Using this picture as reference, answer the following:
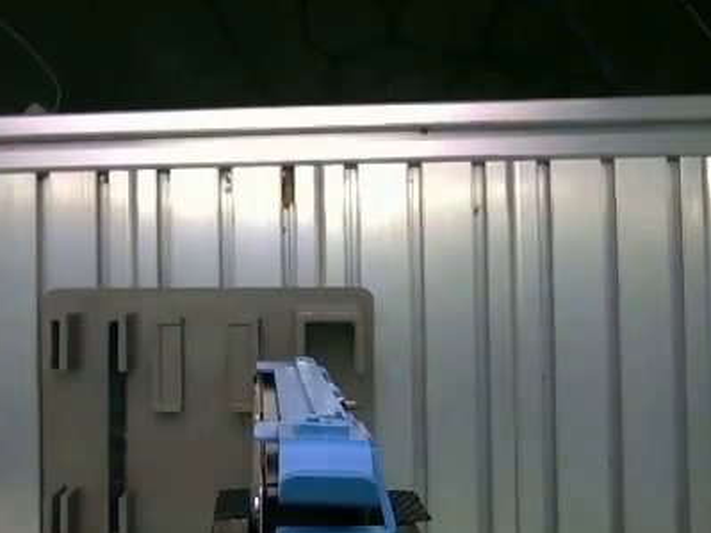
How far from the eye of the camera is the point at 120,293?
432 mm

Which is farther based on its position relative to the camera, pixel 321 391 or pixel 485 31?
pixel 485 31

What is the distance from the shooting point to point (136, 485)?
43.3cm

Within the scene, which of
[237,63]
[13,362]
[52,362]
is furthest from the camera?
[237,63]

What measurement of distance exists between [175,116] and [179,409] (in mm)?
184

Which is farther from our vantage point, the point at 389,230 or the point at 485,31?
the point at 485,31

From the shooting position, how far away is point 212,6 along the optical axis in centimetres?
126.8

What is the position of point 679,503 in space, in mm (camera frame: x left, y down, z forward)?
(-197, 145, 463)

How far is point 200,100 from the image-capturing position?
1270mm

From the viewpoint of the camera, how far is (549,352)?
459 millimetres

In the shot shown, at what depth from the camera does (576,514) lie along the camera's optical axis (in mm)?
458

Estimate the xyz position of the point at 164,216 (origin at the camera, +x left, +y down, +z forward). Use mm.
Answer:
(123, -32, 446)

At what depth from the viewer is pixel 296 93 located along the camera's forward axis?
1280 millimetres

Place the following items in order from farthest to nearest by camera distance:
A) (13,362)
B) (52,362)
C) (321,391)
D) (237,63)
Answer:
(237,63) → (13,362) → (52,362) → (321,391)

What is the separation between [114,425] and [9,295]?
114 mm

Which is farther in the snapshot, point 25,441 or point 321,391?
point 25,441

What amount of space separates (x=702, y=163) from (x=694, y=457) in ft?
0.595

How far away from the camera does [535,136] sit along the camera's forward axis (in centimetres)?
45.9

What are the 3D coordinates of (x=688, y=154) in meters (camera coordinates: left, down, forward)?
(-0.205, -0.070, 0.463)

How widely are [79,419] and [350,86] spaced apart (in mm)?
968

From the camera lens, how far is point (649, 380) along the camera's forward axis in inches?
18.17

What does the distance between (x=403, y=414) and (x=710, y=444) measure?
0.188 meters

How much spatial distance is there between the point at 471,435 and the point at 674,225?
182 millimetres
